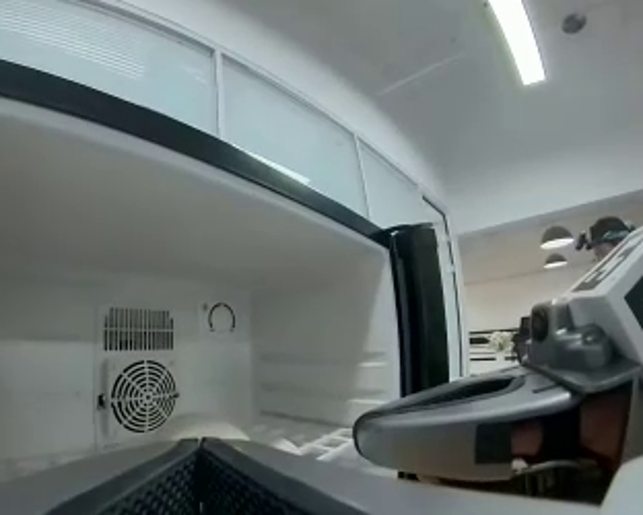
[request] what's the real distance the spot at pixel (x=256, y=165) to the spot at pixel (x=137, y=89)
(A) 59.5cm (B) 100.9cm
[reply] B
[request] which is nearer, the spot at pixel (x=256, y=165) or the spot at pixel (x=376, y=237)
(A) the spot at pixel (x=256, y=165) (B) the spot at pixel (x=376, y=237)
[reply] A
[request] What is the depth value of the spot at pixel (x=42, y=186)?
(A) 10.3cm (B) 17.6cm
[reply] A
